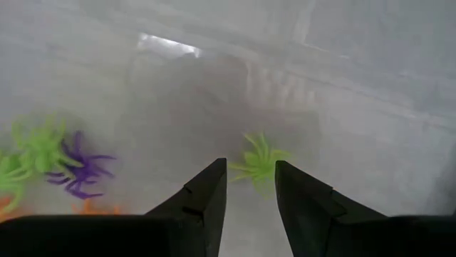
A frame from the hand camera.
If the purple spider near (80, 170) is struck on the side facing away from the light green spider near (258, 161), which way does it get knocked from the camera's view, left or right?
right
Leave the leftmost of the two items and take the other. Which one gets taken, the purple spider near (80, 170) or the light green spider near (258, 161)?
the light green spider
